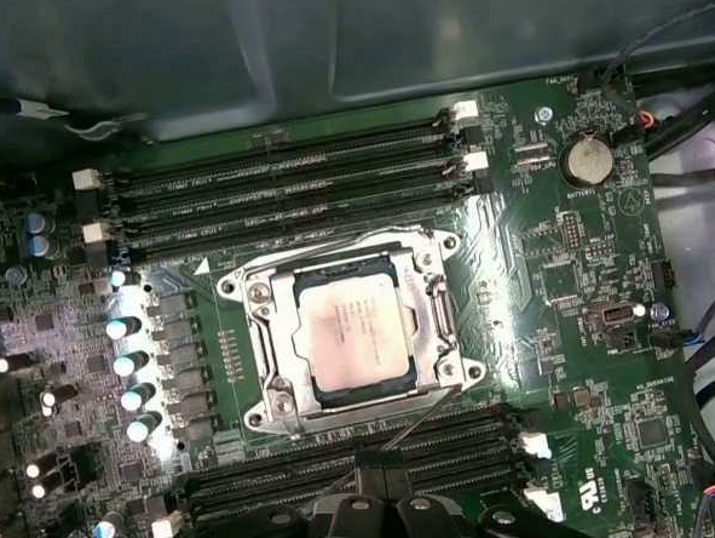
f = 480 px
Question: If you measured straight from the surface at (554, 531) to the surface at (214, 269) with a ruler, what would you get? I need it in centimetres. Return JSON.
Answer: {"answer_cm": 15.0}

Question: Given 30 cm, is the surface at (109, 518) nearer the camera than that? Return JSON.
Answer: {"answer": true}

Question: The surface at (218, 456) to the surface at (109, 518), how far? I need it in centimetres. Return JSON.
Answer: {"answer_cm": 4.7}

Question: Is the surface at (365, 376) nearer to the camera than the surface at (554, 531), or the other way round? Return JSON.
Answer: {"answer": "surface at (554, 531)"}

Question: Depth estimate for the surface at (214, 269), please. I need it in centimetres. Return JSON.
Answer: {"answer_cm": 19.6}

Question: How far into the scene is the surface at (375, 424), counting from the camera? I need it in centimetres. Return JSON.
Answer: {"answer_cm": 19.9}

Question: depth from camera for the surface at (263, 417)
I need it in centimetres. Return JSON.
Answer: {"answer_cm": 19.5}

